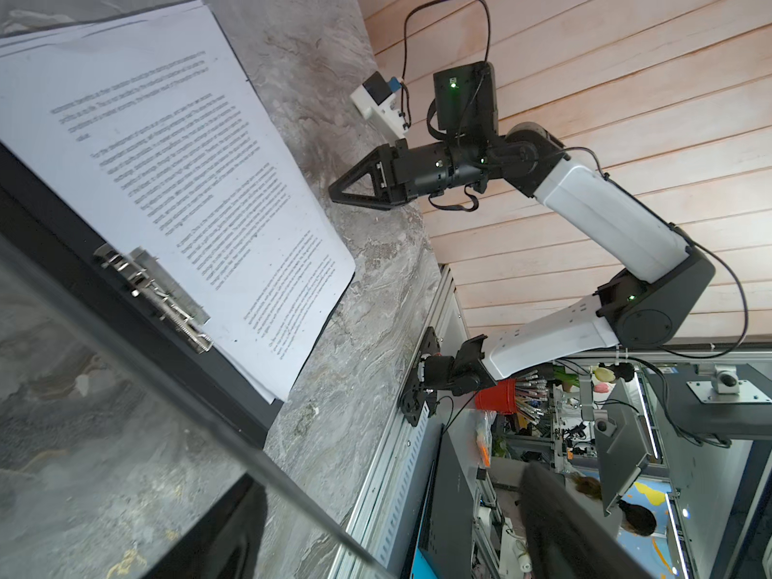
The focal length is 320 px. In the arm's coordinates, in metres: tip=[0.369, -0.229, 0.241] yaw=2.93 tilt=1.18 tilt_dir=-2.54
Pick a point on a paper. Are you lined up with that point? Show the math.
Paper: pixel (127, 109)
Spot straight below the gripper: (81, 438)
Offset right in the picture ≈ -0.019 m, ignoring height (the point only appears right of the landing spot because of the viewpoint)
Offset up in the picture ≈ 0.217 m
Picture right, in the arm's axes = (cos(yaw), sin(yaw)) = (cos(2.93), sin(2.93)) = (-0.978, 0.210)
Picture up, in the arm's axes = (-sin(yaw), cos(yaw)) = (-0.210, -0.978)
Move = offset right × picture right + offset up × picture up = -0.019 × (-0.978, 0.210) + 0.217 × (-0.210, -0.978) = (-0.027, -0.216) m
Goal = tip + move = (0.369, -0.229) + (-0.027, -0.216) = (0.342, -0.445) m
Length of the move = √((-0.027)² + (-0.216)²) = 0.218 m
Lined up (within 0.02 m)? 0.218 ≥ 0.02, so no
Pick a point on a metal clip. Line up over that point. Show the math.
Metal clip: pixel (143, 282)
Spot straight below the gripper: (81, 438)
Offset right in the picture ≈ 0.014 m
Offset up in the picture ≈ 0.099 m
Picture right, in the arm's axes = (cos(yaw), sin(yaw)) = (cos(2.93), sin(2.93)) = (-0.978, 0.210)
Picture up, in the arm's axes = (-sin(yaw), cos(yaw)) = (-0.210, -0.978)
Move = offset right × picture right + offset up × picture up = 0.014 × (-0.978, 0.210) + 0.099 × (-0.210, -0.978) = (-0.034, -0.094) m
Goal = tip + move = (0.369, -0.229) + (-0.034, -0.094) = (0.335, -0.323) m
Length of the move = √((-0.034)² + (-0.094)²) = 0.100 m
Lined up to begin with (within 0.02 m)? 0.100 ≥ 0.02, so no
